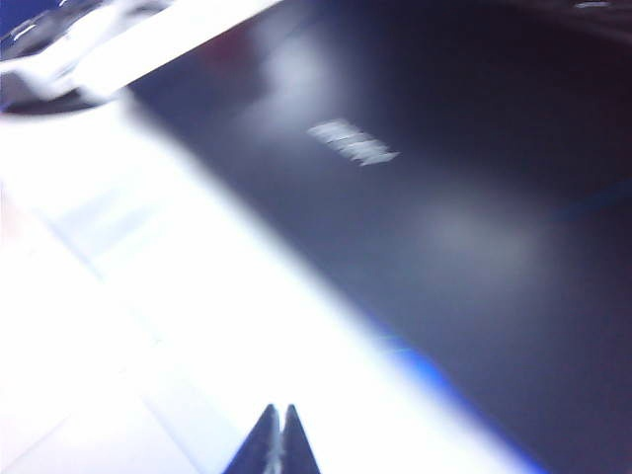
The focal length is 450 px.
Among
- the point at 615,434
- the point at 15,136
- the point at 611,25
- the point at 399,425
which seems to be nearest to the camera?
the point at 615,434

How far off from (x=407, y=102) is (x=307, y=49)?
102mm

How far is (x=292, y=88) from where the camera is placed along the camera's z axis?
302 mm

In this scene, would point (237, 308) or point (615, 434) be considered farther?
point (237, 308)

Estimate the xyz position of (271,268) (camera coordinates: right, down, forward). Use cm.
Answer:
(-3.1, 2.0, 27.3)

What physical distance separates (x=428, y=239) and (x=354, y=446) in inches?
3.93

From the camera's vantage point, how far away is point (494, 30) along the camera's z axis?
30.6cm

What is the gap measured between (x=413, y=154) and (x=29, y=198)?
30.7 centimetres

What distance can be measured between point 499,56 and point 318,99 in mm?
117

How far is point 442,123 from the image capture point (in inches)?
10.02

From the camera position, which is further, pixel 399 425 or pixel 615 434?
pixel 399 425

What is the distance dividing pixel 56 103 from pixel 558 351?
486 mm

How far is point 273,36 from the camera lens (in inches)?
13.87

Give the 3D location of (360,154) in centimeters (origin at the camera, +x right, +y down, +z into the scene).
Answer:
(2.2, -4.5, 24.9)

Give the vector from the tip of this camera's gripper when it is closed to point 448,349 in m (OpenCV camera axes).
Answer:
(0.057, 0.006, 0.076)

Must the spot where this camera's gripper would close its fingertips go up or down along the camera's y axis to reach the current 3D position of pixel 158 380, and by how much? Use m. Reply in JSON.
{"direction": "down", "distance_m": 0.046}

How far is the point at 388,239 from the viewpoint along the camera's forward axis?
8.24 inches

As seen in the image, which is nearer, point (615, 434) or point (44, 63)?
point (615, 434)

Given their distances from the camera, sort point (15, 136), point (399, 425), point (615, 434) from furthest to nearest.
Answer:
point (15, 136), point (399, 425), point (615, 434)

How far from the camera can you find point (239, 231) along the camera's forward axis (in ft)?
0.973

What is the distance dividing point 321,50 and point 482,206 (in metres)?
0.182

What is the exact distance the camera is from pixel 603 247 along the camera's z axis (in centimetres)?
18.9

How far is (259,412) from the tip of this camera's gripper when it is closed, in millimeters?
136

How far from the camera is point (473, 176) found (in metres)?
0.226

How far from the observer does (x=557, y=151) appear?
0.228 m

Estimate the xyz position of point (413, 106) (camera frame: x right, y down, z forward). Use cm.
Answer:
(5.5, -7.7, 26.8)

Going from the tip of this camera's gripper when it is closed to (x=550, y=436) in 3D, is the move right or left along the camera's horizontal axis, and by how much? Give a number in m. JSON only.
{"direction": "right", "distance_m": 0.084}
